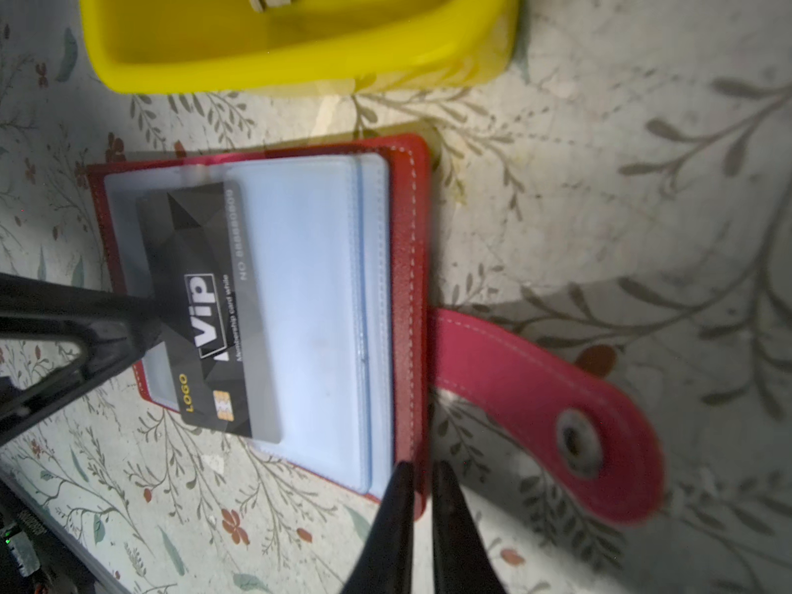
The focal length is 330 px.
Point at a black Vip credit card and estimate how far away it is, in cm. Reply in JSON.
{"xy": [184, 229], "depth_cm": 11.1}
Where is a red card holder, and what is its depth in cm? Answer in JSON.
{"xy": [402, 149], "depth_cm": 8.3}
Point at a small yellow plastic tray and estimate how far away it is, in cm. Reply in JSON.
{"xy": [161, 46], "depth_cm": 7.5}
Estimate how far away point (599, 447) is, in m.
0.078
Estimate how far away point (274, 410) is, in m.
0.111
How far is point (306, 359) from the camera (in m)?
0.101
